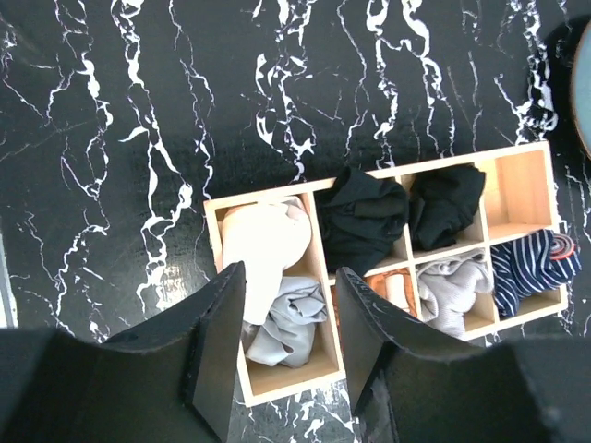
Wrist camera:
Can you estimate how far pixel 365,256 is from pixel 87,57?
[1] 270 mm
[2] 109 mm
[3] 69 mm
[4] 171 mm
[1] 270 mm
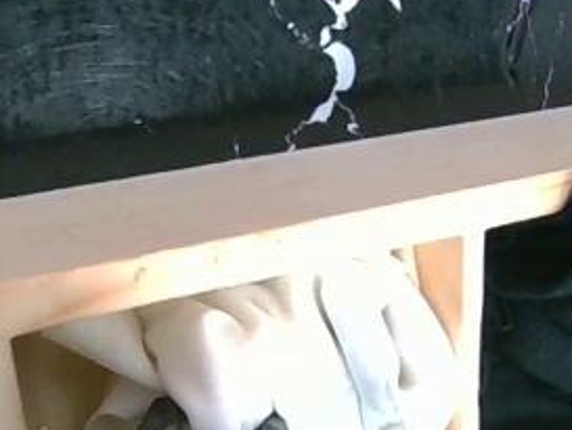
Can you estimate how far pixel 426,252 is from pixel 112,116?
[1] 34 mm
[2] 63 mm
[2] 63 mm
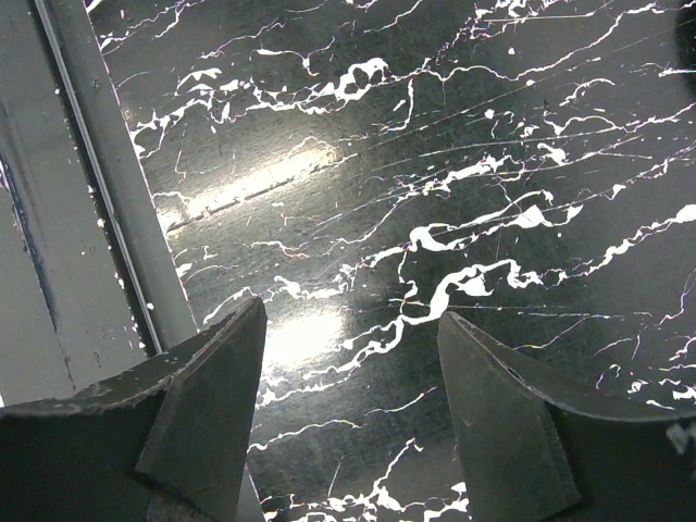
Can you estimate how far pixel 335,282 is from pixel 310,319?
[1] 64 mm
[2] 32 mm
[2] 32 mm
